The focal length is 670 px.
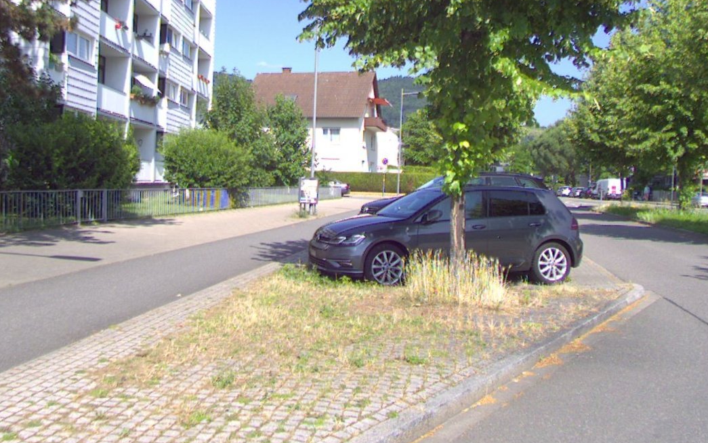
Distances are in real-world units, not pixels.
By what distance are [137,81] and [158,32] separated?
247 centimetres

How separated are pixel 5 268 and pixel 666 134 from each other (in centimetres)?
2492

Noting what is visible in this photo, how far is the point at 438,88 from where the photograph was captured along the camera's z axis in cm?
784

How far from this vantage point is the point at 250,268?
10.1 m

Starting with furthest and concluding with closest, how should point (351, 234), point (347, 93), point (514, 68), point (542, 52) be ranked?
point (347, 93)
point (351, 234)
point (542, 52)
point (514, 68)

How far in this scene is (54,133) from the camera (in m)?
15.2

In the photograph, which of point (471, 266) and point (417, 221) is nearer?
point (471, 266)

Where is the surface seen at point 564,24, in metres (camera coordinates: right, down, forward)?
(2.10, -1.94, 7.13)

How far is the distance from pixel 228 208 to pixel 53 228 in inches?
415

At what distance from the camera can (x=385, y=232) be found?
9.73 metres

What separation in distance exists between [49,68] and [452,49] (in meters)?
16.5

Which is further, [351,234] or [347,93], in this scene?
[347,93]

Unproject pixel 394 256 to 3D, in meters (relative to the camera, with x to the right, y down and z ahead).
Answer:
(0.57, 0.49, 10.23)

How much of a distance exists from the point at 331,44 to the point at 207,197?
673 inches

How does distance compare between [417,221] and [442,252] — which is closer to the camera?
[442,252]

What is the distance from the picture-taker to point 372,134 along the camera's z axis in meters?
69.0

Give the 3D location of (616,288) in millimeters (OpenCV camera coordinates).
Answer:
(3365, 821, 9489)

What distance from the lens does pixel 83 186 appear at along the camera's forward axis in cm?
1588

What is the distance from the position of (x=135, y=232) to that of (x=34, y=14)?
17.8ft

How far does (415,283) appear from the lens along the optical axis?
811 centimetres

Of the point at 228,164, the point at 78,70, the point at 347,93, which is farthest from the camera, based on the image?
the point at 347,93

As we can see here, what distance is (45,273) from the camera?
8319 millimetres

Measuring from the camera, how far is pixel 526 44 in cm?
741
